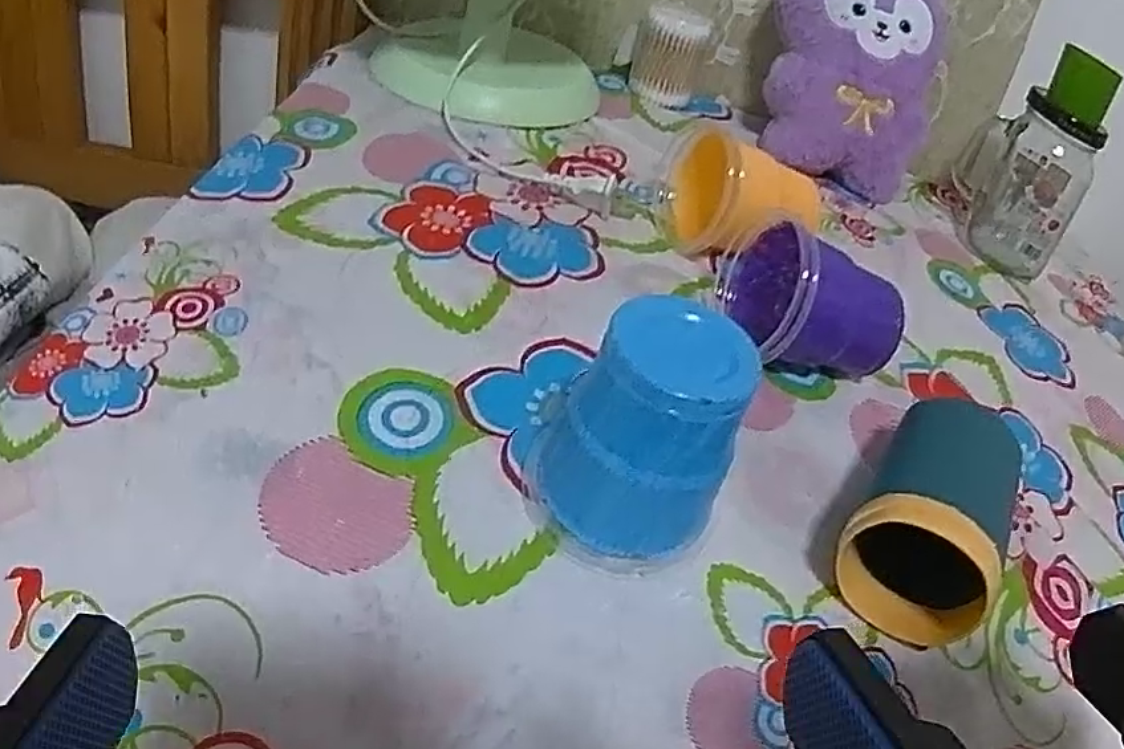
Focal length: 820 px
**Question:** Considering only width, is the blue cup seen at column 642, row 428 too wide to pass between fingers opened to 81mm?
**Answer:** Nope

**Question:** Taking the purple cup seen at column 815, row 302 as reference, does the blue cup seen at column 642, row 428 lie to the right or left of it in the picture?
**Answer:** Left

**Question:** Does the blue cup seen at column 642, row 428 lie farther from the camera than the orange cup seen at column 739, row 191, or closer to it?
**Answer:** Closer

**Question:** Direction in the image for moving the orange cup seen at column 739, row 191 to the blue cup seen at column 642, row 428? Answer up or down.
**Answer:** Down

**Question:** To get the purple cup seen at column 815, row 302 onto the blue cup seen at column 642, row 428, is the required image direction down or up?
**Answer:** Down

**Question:** Toward which side of the image, left or right, must the orange cup seen at column 739, row 191 move to be horizontally centred?
**Answer:** Left

